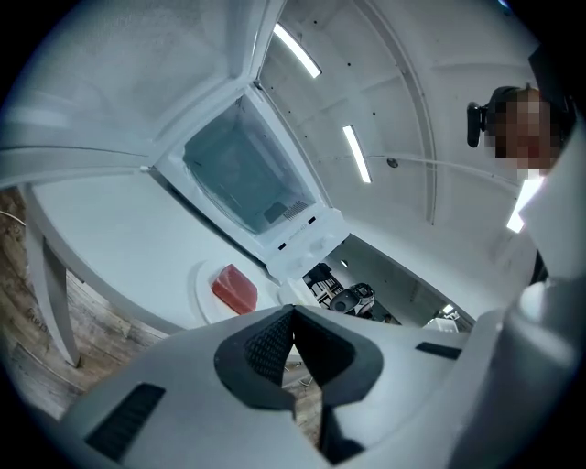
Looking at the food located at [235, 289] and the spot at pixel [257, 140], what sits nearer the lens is the food located at [235, 289].
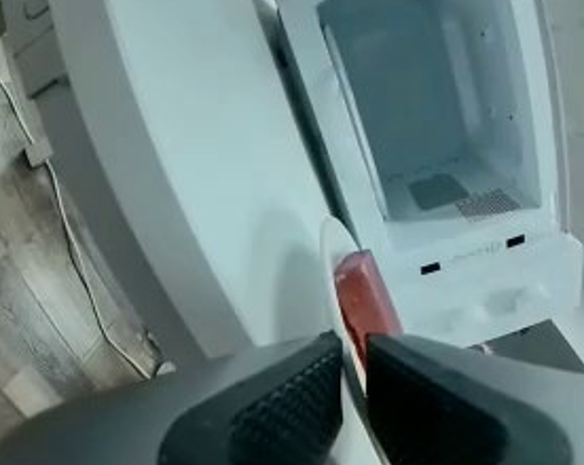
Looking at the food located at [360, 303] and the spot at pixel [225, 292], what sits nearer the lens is the spot at pixel [225, 292].
